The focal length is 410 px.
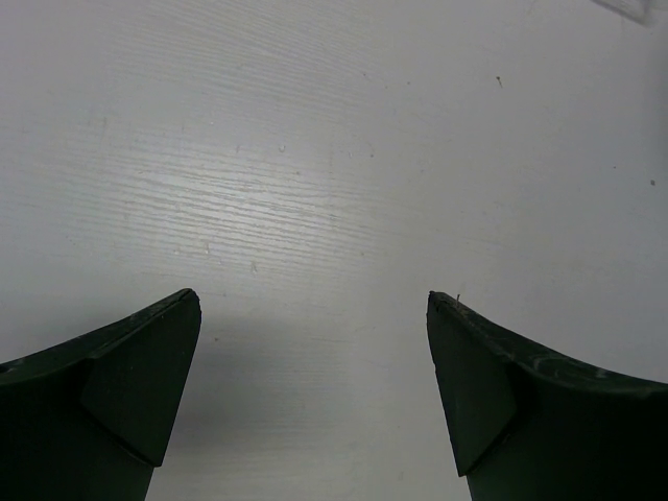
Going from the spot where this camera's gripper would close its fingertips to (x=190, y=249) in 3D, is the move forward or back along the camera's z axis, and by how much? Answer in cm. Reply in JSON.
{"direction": "forward", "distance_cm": 11.0}

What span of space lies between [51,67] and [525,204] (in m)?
0.357

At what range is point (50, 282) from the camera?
233mm

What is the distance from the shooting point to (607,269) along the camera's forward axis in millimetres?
383

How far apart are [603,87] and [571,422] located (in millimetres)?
440

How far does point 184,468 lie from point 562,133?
1.328 ft

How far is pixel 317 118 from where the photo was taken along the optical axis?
0.290 meters

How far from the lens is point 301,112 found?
286 millimetres

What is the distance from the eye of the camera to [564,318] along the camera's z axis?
362mm

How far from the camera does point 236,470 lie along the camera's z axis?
0.869 ft

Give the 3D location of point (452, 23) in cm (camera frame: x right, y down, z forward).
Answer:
(10.3, -18.8, 33.1)

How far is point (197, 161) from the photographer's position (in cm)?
26.2

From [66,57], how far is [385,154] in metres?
0.213

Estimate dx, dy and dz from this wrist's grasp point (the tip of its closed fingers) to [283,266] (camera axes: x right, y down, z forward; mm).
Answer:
(-24, -8, 130)

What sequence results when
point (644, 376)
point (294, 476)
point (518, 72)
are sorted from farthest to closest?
point (644, 376) → point (518, 72) → point (294, 476)

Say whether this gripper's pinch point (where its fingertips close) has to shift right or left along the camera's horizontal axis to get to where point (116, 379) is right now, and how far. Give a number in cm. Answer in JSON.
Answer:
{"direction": "left", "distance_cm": 4.2}

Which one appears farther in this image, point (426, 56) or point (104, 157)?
point (426, 56)

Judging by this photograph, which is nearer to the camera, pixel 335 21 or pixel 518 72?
pixel 335 21

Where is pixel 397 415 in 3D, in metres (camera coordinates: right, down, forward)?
(0.053, 0.120, 0.305)

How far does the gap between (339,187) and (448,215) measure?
0.094 m

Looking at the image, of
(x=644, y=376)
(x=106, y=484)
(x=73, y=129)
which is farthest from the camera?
(x=644, y=376)

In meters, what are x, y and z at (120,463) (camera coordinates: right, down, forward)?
(-0.048, 0.049, 0.095)

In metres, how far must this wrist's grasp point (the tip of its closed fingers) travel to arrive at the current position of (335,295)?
0.143

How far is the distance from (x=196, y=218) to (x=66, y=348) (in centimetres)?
17.7

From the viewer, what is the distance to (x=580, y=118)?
0.376 metres

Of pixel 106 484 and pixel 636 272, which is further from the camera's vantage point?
pixel 636 272

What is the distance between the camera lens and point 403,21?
31.5cm
